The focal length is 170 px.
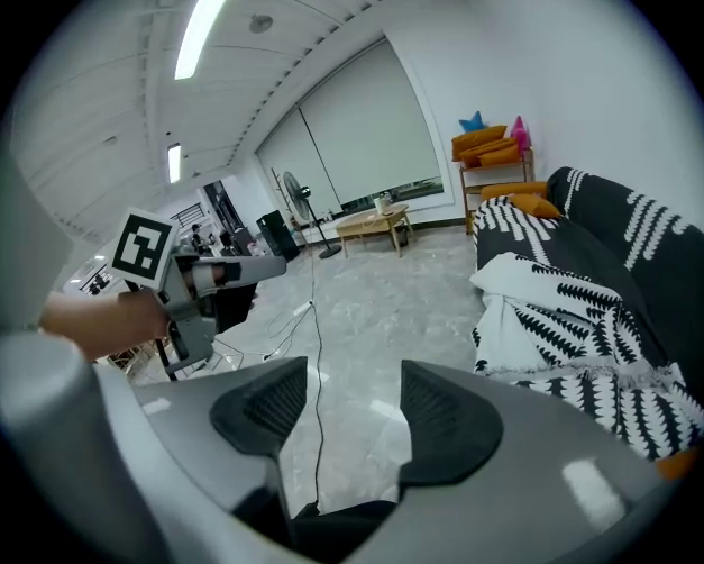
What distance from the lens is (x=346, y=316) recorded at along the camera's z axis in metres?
1.24

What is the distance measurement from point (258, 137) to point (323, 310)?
3.51 m

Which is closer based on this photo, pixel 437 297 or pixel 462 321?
pixel 462 321

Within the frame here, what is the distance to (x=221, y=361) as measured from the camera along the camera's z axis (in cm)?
127.4

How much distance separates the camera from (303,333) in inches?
49.26

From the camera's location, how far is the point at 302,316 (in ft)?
4.77

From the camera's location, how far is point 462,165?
1321 mm

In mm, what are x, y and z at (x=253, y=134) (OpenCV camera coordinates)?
(-1900, -2798, 2322)

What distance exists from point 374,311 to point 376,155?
1.97m

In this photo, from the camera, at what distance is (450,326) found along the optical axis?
0.83 m

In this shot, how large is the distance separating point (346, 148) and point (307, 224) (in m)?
1.69

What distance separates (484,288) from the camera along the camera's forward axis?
2.067 ft

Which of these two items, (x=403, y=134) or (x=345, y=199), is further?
(x=345, y=199)

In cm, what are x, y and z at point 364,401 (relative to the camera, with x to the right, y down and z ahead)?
(5.5, 55.3, 68.6)

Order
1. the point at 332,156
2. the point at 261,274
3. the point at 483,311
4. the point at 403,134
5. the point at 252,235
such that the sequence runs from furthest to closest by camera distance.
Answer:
the point at 252,235, the point at 332,156, the point at 403,134, the point at 483,311, the point at 261,274

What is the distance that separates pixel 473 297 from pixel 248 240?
15.198 ft

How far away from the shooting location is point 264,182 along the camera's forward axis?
3.12 m

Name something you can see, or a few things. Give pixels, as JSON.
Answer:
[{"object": "thin cable", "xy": [318, 365]}]
